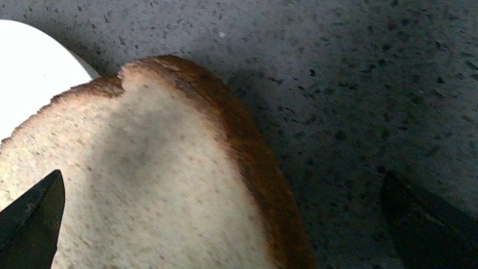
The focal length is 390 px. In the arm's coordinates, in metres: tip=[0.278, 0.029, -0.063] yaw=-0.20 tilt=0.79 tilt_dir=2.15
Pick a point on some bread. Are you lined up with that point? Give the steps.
Bread: at (182, 231)
Going straight down, the gripper lands at: (214, 182)
Offset right in the picture ~ -0.003 m
Offset up in the picture ~ -0.011 m
Picture right, in the arm's axes = (cos(yaw), sin(yaw)) = (cos(-0.20), sin(-0.20)) = (0.980, -0.199)
Picture up, in the arm's axes = (-sin(yaw), cos(yaw)) = (0.199, 0.980)
Move = offset right * picture right + offset up * picture up = -0.003 * (0.980, -0.199) + (-0.011) * (0.199, 0.980) = (-0.005, -0.010) m
Goal = tip + move = (0.278, 0.029) + (-0.005, -0.010) = (0.273, 0.019) m
Distance to move = sqrt((-0.005)**2 + (-0.010)**2) = 0.011 m
Lined up (within 0.02 m)? 0.011 < 0.02, so yes
